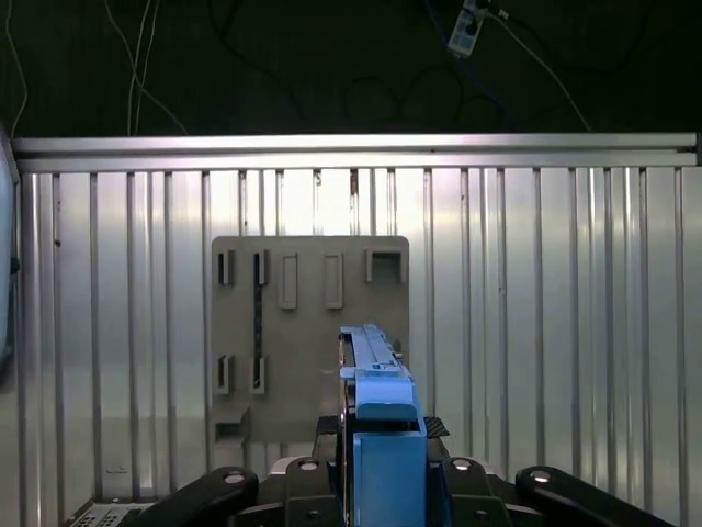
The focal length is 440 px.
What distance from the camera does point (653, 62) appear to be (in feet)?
4.333

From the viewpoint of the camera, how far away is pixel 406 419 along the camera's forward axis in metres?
0.124

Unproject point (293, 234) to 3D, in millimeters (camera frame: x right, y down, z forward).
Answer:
(-60, -38, 466)

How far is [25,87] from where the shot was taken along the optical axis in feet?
4.266

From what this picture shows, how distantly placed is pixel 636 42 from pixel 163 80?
1.446 meters

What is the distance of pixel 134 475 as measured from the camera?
461mm

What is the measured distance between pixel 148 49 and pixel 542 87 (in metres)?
1.197

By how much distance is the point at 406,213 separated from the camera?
0.470 meters

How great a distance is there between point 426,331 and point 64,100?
138.3 cm

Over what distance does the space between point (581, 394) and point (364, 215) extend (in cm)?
30.8

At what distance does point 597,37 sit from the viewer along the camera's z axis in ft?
4.315

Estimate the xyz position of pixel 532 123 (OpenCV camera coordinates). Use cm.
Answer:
(55.5, -44.3, 130.8)

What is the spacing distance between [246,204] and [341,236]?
10.8cm

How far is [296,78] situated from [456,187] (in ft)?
3.252

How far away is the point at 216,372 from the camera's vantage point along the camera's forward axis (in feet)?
1.421

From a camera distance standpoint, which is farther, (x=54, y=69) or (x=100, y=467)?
(x=54, y=69)

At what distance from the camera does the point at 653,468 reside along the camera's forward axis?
0.473 meters

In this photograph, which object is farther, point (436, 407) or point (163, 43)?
point (163, 43)

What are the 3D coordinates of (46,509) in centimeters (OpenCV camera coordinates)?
(-32.3, 25.6, 45.9)

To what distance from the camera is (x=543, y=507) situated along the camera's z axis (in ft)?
0.338
